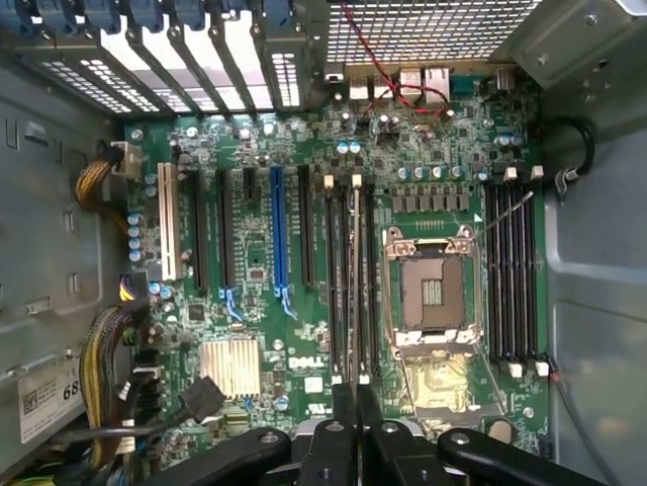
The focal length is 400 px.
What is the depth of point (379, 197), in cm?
30.9
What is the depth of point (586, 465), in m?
0.27
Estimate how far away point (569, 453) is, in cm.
29.2
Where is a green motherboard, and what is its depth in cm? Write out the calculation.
Location: (327, 260)
Endpoints: (147, 280), (541, 262)
Size in the image = sqrt((541 - 147)^2 + (280 - 262)^2) = 394 px
Real size: about 30.5 cm
Distance = focal length * real size / size in the image = 400 * 30.5 / 394 = 31.0 cm
